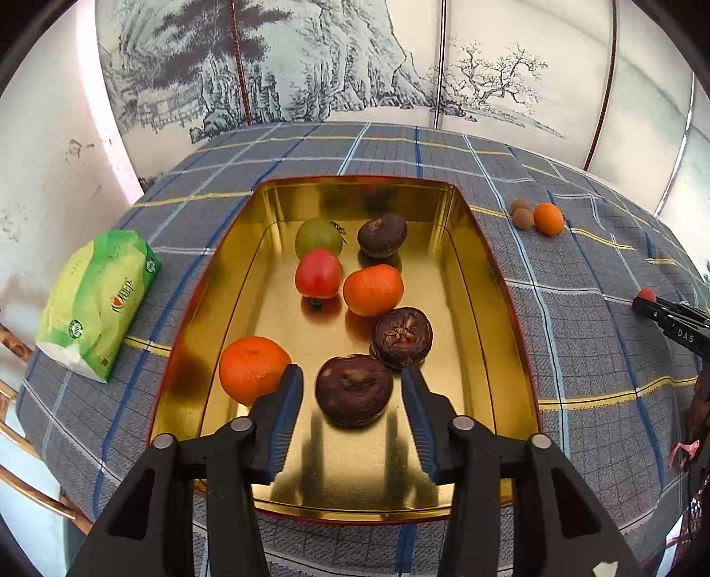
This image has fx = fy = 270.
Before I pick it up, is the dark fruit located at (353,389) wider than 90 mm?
no
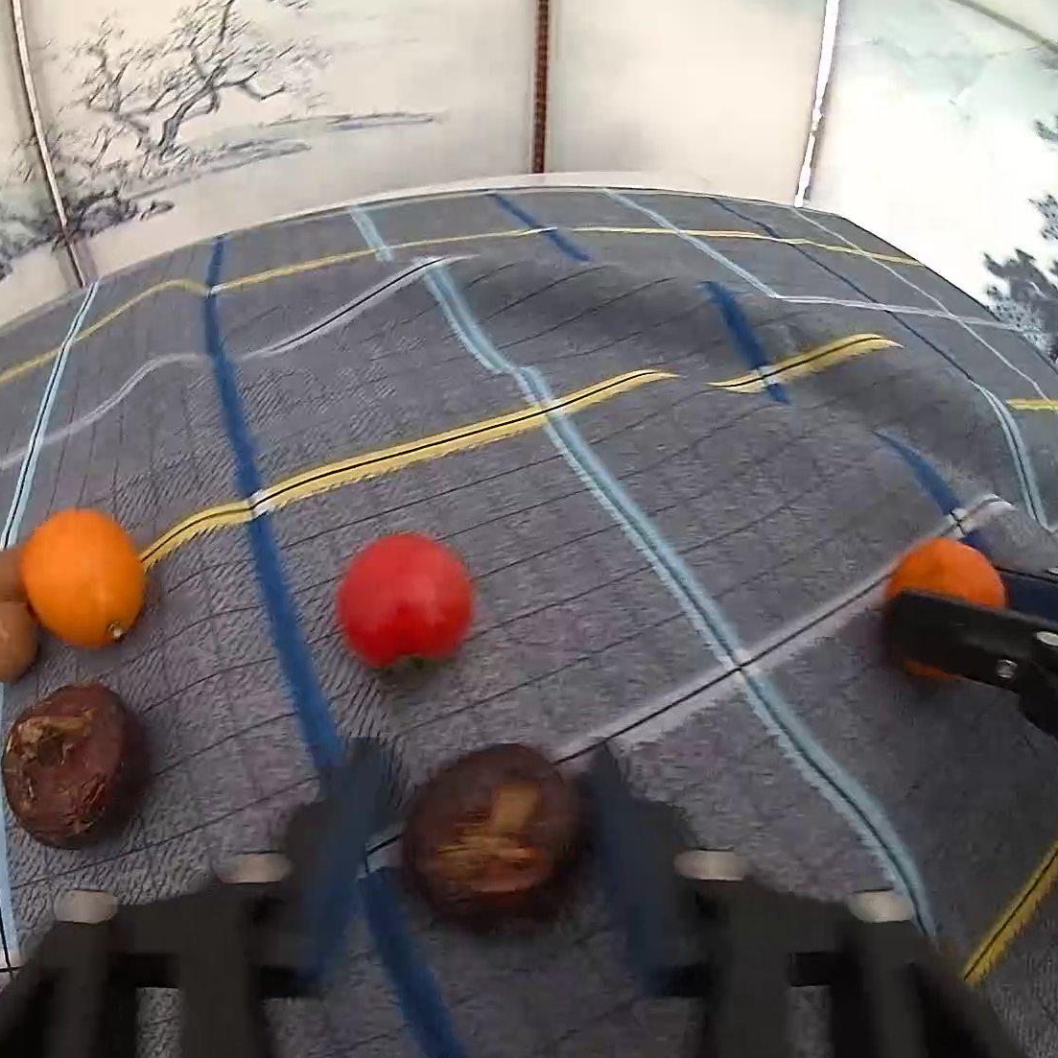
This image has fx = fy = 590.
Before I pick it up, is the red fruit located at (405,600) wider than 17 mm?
yes
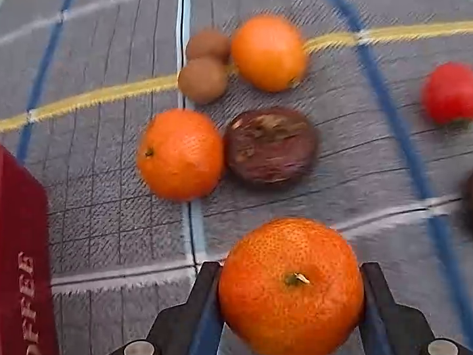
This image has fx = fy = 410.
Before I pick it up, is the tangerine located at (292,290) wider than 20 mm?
yes
